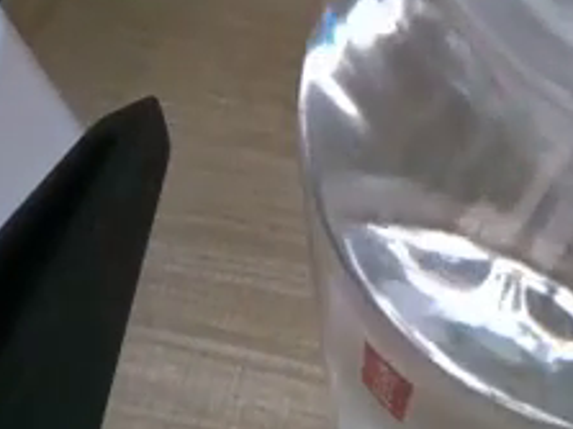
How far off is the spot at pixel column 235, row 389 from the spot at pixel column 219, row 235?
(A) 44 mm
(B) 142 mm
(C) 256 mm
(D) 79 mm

A

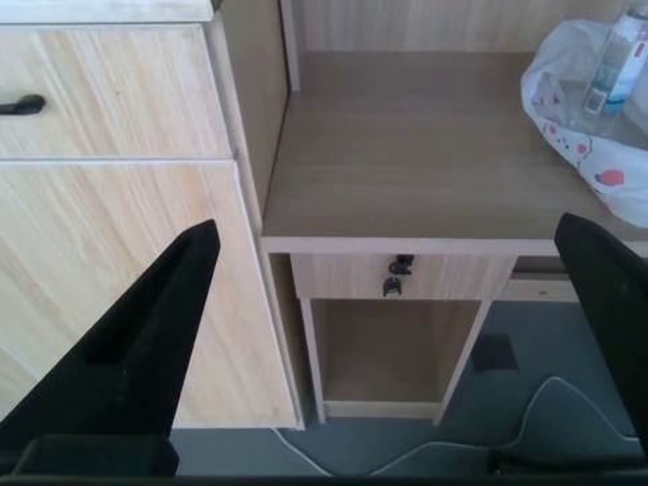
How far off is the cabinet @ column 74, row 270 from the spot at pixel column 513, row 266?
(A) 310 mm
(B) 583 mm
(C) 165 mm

B

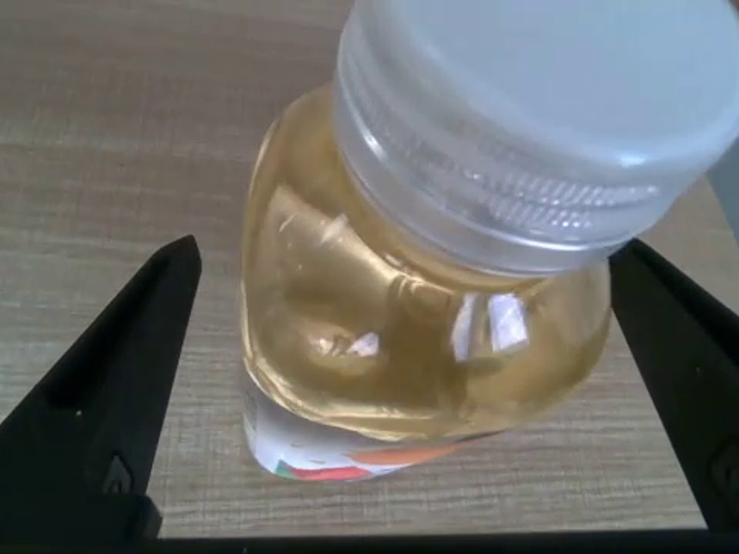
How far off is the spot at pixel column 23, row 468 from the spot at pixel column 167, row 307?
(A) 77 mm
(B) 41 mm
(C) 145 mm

B

